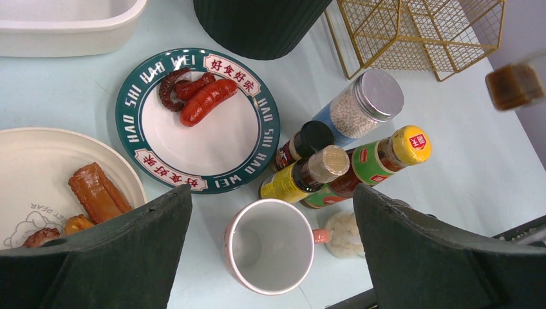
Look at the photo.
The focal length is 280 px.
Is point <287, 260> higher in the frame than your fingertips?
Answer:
No.
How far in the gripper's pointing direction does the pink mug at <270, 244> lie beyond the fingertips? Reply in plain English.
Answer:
The pink mug at <270, 244>: 4.1 centimeters.
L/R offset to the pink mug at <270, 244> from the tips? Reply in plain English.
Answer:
0.3 centimeters to the left.
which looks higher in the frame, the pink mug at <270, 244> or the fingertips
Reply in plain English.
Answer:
In the frame, the fingertips appear higher than the pink mug at <270, 244>.
